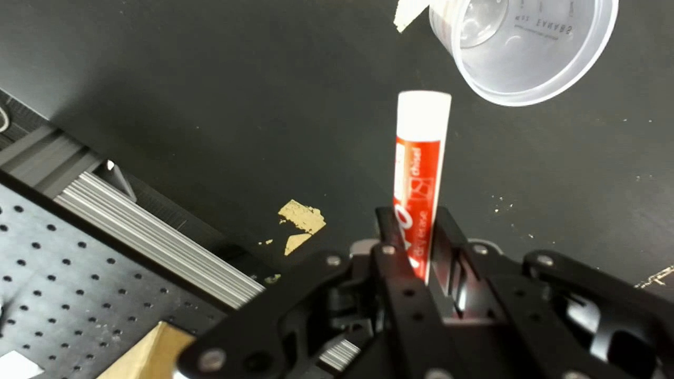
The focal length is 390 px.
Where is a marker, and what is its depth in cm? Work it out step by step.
Pixel: (420, 173)
Endpoints: (394, 182), (439, 188)
Size in the image = sqrt((439 - 394)**2 + (188 - 182)**2) = 45 px
True size ~ 1.7 cm
Depth = focal length * true size / size in the image = 390 * 1.7 / 45 = 14.7 cm
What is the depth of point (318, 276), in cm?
11.2
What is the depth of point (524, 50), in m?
0.29
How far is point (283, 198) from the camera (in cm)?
41.6
